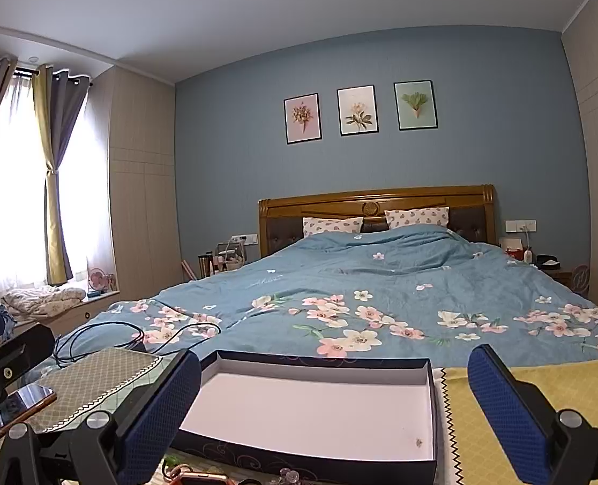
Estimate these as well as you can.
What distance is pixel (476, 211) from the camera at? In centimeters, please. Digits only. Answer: 205.4
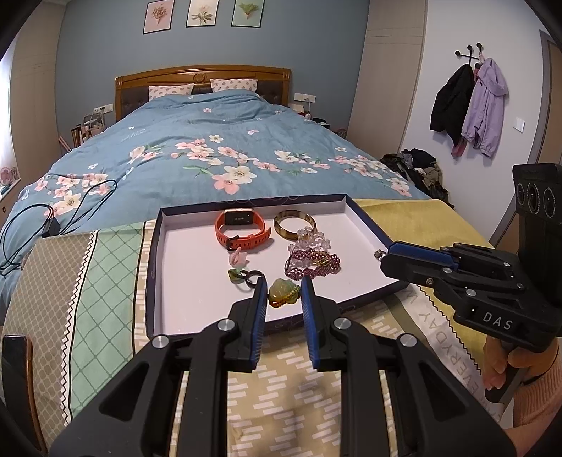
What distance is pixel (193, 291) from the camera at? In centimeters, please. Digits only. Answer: 21.1
